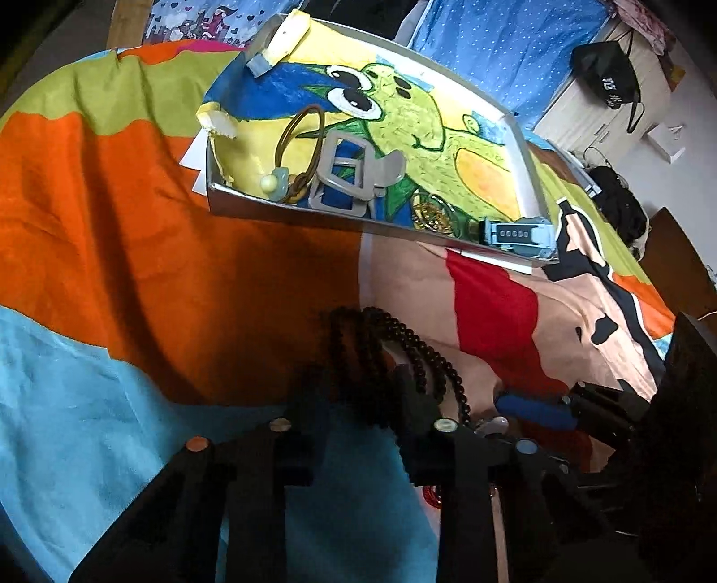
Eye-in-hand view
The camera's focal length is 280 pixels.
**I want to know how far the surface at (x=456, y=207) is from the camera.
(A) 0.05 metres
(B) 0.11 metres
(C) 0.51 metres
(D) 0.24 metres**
(D) 0.24 metres

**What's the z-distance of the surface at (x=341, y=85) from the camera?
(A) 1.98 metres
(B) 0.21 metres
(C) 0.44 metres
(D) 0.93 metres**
(B) 0.21 metres

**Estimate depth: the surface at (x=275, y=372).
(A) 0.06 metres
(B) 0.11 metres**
(B) 0.11 metres

